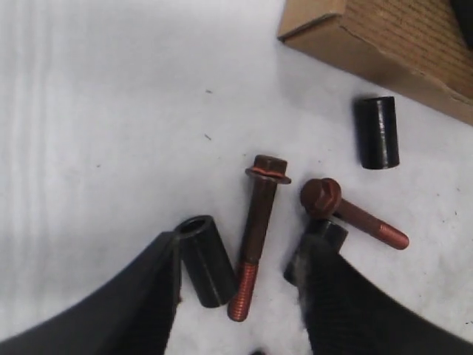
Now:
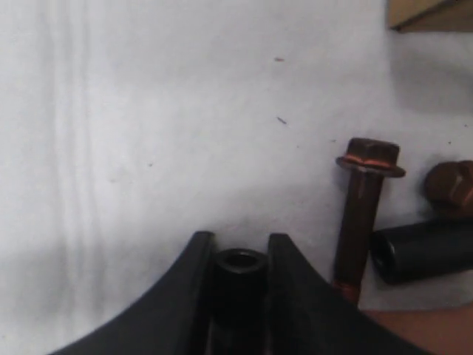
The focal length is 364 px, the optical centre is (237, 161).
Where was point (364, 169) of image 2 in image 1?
[265, 178]
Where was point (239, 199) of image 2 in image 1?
[170, 197]
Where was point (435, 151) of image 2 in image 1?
[311, 167]
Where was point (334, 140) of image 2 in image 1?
[245, 154]
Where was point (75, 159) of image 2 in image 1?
[30, 158]
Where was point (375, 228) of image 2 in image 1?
[270, 222]
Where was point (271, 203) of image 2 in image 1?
[195, 201]
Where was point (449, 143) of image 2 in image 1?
[320, 162]
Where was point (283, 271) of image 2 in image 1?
on the gripper
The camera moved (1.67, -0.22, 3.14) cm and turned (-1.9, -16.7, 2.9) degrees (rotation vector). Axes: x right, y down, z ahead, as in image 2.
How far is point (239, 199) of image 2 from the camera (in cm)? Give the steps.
In image 1: (170, 197)
Lens distortion: small
Without the rotation = (170, 197) rotated by (1.9, 16.7, -2.9) degrees = (279, 185)
Parallax in x = 279 - 239 = 40 px
Pixels from centre = 279 - 237 = 42 px
Depth = (focal length · move right - pixels from centre · move ahead) / parallax = (364 · 1.67 - 42 · 3.14) / 40 = (607.88 - 131.88) / 40 = 476 / 40 = 11.9 cm
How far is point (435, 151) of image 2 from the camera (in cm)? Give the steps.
In image 1: (311, 167)
Lens distortion: small
Without the rotation = (311, 167) rotated by (1.9, 16.7, -2.9) degrees = (432, 148)
Parallax in x = 432 - 435 = -3 px, too small to triangulate
Estimated depth ≈ 12.1 cm
